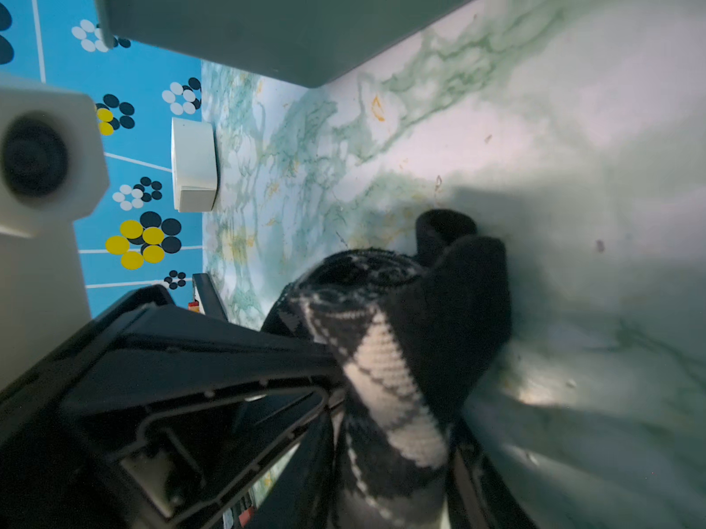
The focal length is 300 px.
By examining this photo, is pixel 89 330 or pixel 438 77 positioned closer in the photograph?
pixel 438 77

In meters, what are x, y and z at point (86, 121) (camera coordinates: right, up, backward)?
(-0.079, 0.040, -0.097)

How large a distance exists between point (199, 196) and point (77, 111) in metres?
0.310

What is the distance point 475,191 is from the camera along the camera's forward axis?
84mm

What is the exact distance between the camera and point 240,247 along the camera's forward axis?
31.2 centimetres

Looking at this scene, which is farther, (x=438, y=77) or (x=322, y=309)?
(x=438, y=77)

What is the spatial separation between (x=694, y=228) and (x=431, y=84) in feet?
0.261

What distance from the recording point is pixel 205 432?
0.382 feet

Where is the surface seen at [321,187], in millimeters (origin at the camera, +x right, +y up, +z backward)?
(-16, 40, -164)

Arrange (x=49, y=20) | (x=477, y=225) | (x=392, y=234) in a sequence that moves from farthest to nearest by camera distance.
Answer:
(x=49, y=20) > (x=392, y=234) > (x=477, y=225)

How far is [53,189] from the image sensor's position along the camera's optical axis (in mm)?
92

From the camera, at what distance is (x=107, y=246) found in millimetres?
516

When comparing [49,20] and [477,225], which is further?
[49,20]

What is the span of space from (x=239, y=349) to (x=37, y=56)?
0.582 metres

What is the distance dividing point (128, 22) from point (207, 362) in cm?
10.4

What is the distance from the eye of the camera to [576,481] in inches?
2.57

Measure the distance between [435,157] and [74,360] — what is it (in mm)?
131

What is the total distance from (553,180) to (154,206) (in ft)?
1.993

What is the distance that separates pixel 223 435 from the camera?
124mm

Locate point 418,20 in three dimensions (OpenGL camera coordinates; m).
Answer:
(0.022, 0.075, -0.093)

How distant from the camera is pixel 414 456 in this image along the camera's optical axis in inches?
2.68

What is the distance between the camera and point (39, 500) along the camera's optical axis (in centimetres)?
8.2

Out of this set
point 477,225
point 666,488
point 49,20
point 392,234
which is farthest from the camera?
point 49,20
